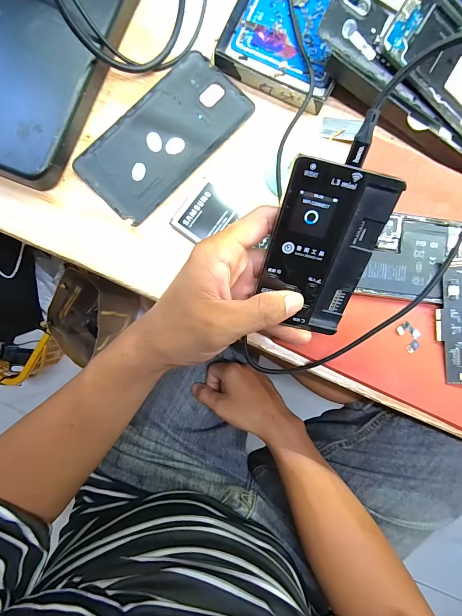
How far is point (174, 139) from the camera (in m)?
0.26
